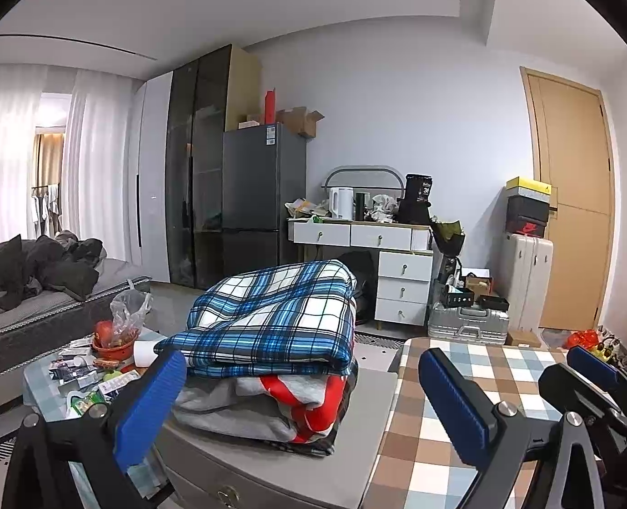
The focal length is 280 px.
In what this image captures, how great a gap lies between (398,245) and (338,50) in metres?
1.642

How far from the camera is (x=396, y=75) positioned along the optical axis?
170.2cm

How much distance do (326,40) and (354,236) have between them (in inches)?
67.02

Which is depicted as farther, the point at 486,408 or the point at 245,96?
the point at 245,96

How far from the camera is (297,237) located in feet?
5.315

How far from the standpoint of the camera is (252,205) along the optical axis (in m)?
1.695

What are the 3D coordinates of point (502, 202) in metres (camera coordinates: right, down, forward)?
(1.307, -0.385, 1.593)

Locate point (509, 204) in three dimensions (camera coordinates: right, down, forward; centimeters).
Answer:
(126.5, -34.4, 147.1)

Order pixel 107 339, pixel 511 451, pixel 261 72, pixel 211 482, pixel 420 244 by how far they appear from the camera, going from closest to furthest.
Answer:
1. pixel 511 451
2. pixel 211 482
3. pixel 107 339
4. pixel 420 244
5. pixel 261 72

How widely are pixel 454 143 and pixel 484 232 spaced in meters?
0.641

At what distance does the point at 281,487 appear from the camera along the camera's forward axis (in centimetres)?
23.2

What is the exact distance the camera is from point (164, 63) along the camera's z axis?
5.998 feet

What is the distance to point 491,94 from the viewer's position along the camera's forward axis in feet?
4.911

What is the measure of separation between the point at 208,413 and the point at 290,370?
0.449ft

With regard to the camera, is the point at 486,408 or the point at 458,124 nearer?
the point at 486,408

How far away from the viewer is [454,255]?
1553mm

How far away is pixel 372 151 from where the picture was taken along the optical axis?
1.848 meters
